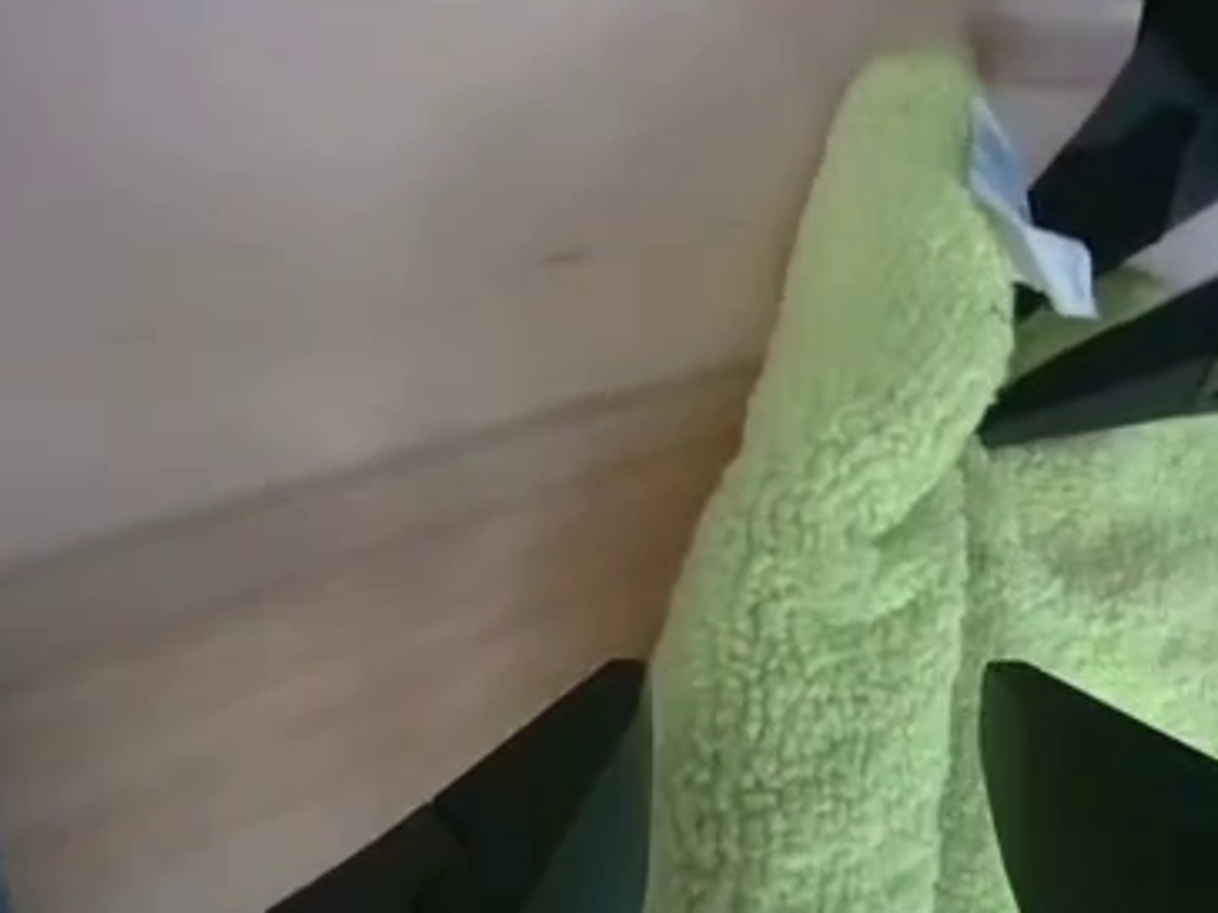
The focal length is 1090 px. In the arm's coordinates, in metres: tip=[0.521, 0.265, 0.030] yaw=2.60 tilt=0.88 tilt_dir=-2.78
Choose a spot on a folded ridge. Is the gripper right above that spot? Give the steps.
Folded ridge: pixel (844, 593)
Going straight down, the gripper lands at: (715, 729)
Offset right in the image ~ 0.016 m
Offset up in the image ~ 0.018 m
Image right, in the arm's axes = (cos(yaw), sin(yaw)) = (cos(2.60), sin(2.60)) = (-0.857, 0.516)
Image up, in the arm's axes = (-sin(yaw), cos(yaw)) = (-0.516, -0.857)
Move = offset right * image right + offset up * image up = 0.016 * (-0.857, 0.516) + 0.018 * (-0.516, -0.857) = (-0.023, -0.007) m
New position = tip + move = (0.521, 0.265) + (-0.023, -0.007) = (0.498, 0.258) m
Distance to move = sqrt((-0.023)**2 + (-0.007)**2) = 0.024 m
Lined up (within 0.02 m)? 0.024 >= 0.02, so no
